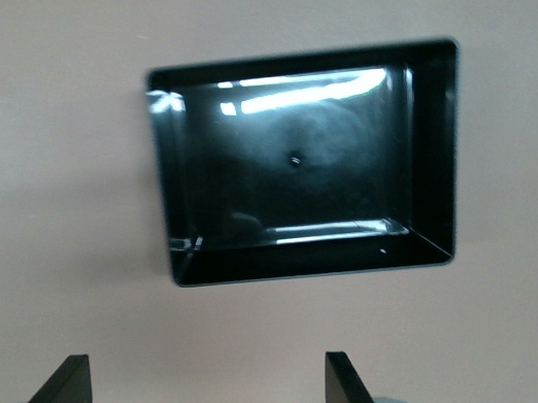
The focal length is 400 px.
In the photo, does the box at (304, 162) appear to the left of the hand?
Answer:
nope
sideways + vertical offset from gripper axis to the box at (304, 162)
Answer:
right: 10.6cm and up: 8.6cm
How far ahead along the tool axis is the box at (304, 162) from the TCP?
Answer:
~37.3cm
